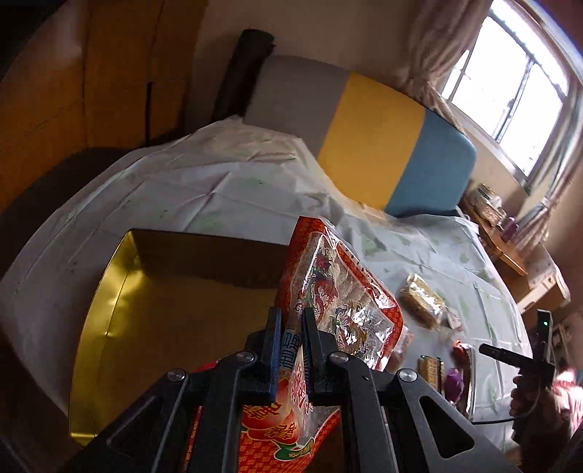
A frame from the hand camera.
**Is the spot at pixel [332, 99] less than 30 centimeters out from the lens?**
no

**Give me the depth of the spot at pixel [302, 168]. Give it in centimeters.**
58.1 centimeters

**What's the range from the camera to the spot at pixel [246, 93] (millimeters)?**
842 millimeters

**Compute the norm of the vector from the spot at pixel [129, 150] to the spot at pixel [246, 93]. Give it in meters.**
0.639 meters

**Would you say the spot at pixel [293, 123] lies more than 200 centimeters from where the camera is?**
no

